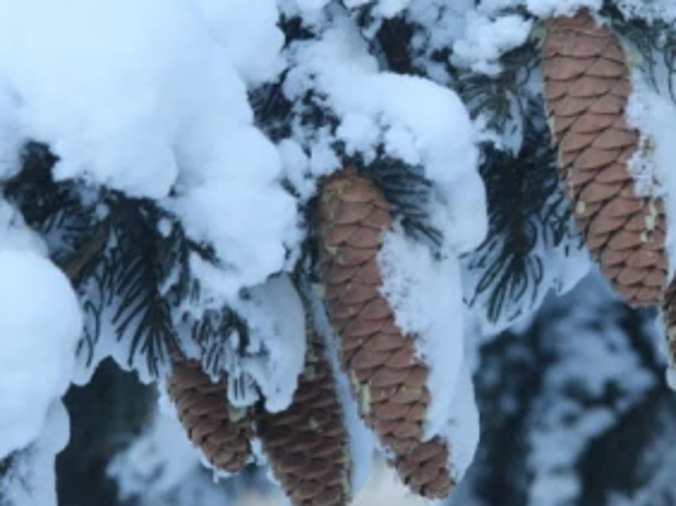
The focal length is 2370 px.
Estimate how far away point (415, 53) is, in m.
0.990
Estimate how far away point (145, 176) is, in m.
0.856
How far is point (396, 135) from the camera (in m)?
0.908
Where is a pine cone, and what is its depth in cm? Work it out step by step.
Position in the image: (602, 157)
Edges: (566, 17), (641, 305)
Size in the image = sqrt((641 - 566)^2 + (305 - 17)^2) = 298 px
Real size: about 11.5 cm
Distance = focal length * real size / size in the image = 2370 * 11.5 / 298 = 91.5 cm
